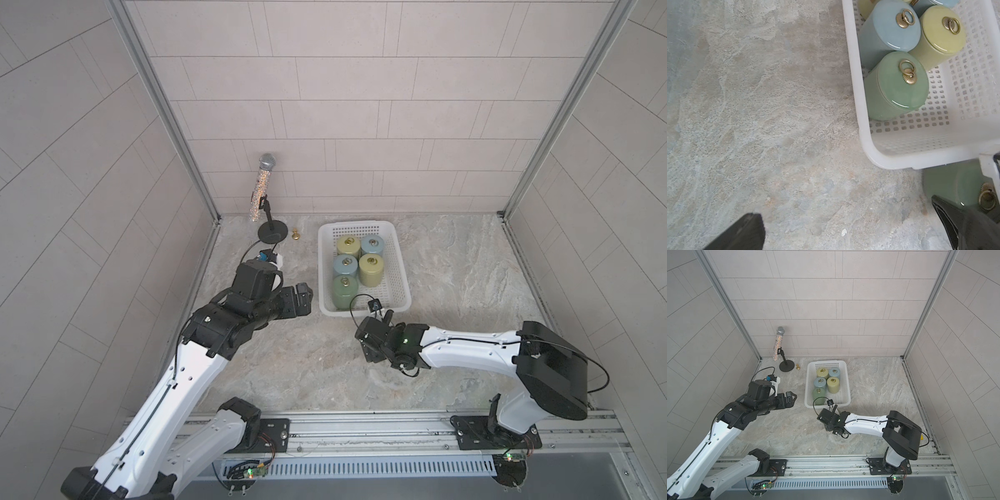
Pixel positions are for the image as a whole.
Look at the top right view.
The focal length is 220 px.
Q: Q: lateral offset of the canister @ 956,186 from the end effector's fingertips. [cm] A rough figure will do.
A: Right 12cm
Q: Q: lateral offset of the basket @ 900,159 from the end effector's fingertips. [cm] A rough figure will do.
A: Right 4cm
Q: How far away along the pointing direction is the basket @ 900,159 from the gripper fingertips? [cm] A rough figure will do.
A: ~13cm
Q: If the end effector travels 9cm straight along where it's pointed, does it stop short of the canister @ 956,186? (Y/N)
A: Y
